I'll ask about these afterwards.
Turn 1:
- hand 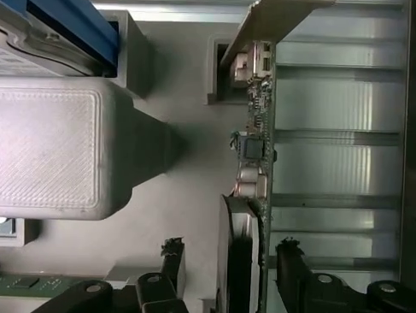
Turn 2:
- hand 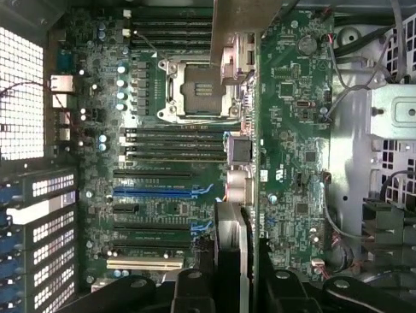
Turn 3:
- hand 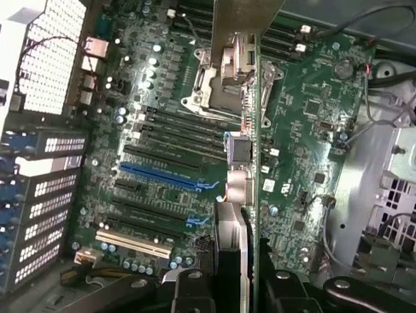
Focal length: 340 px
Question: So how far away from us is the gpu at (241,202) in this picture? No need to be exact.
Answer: Roughly 15 centimeters

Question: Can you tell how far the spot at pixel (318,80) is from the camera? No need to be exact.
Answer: Roughly 37 centimeters

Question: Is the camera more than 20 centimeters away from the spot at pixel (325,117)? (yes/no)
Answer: Yes

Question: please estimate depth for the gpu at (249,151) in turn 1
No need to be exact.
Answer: Roughly 13 centimeters

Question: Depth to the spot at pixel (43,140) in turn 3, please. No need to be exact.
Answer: Roughly 28 centimeters

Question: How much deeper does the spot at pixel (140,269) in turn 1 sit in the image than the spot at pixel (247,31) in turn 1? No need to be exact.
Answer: Roughly 9 centimeters

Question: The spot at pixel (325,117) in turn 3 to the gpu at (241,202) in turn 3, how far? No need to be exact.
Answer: Roughly 26 centimeters

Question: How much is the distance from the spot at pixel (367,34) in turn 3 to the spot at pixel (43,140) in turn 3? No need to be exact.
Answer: Roughly 34 centimeters

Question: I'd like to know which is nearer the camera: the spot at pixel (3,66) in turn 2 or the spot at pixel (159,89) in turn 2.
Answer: The spot at pixel (3,66) in turn 2

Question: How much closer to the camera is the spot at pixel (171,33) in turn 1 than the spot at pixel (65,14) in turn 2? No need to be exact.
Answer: 17 centimeters

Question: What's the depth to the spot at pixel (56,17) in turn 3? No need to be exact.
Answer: Roughly 29 centimeters

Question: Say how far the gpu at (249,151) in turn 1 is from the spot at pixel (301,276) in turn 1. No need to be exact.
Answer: Roughly 5 centimeters

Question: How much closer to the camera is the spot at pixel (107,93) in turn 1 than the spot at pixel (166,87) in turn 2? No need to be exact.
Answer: 31 centimeters

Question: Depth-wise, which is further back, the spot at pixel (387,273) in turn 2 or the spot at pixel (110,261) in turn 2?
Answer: The spot at pixel (110,261) in turn 2

